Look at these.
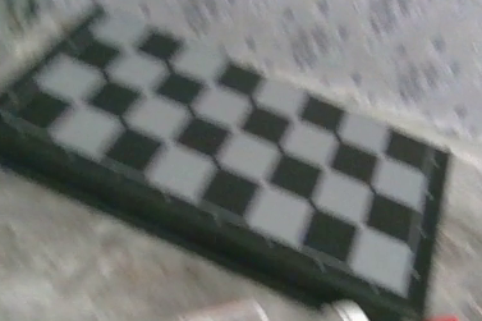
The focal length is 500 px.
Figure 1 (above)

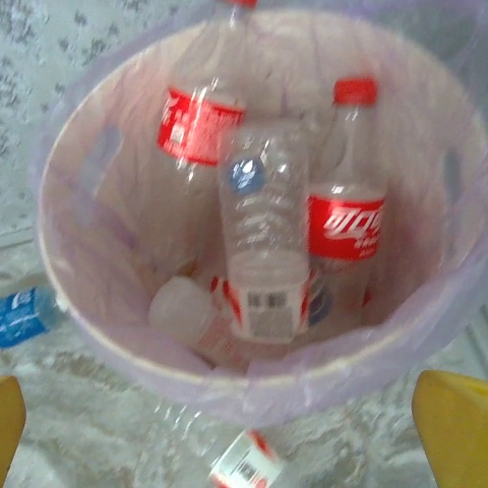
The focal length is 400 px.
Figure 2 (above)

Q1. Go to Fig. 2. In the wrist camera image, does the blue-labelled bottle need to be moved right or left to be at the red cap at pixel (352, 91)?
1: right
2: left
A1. 1: right

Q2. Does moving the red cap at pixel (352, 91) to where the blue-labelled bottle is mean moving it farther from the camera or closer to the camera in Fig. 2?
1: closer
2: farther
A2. 2: farther

